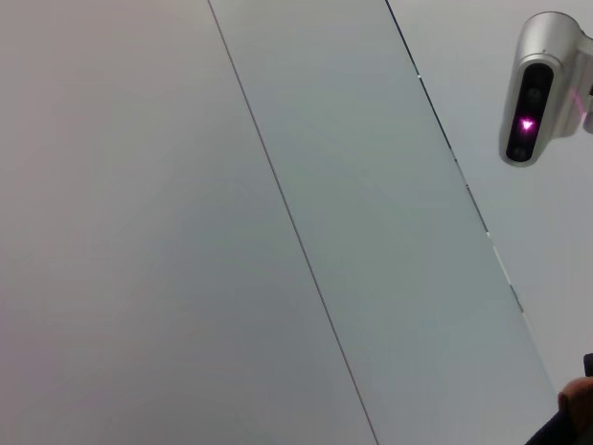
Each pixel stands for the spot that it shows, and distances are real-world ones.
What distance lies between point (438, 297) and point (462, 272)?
0.07m

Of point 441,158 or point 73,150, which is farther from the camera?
point 441,158

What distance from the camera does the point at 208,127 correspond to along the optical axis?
1.774 feet

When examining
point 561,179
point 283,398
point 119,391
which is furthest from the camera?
point 561,179

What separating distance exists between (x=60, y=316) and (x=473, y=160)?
62.2 centimetres

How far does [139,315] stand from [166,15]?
287 mm

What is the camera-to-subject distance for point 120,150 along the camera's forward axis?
47.0cm

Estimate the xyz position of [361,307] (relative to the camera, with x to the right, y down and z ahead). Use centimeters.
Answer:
(6.7, 8.7, 60.1)

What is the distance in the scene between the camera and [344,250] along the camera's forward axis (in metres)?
0.61

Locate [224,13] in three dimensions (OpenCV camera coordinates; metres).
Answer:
(-0.074, -0.215, 0.605)

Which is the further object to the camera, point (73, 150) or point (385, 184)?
point (385, 184)

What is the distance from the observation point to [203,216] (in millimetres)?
504

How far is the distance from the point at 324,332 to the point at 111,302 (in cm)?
21.2

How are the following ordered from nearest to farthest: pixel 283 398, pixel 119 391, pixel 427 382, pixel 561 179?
1. pixel 119 391
2. pixel 283 398
3. pixel 427 382
4. pixel 561 179

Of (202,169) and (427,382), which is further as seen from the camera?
(427,382)

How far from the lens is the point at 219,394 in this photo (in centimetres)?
45.7

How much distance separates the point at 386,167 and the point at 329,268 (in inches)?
7.38

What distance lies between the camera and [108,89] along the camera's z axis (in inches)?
18.94

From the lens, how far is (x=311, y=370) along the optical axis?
0.53 m

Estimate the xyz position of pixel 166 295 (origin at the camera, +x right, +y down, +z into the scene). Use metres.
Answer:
(-0.102, 0.057, 0.454)

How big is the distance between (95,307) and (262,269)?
160 mm

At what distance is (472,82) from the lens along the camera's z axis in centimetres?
81.0

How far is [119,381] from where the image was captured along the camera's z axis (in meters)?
0.41
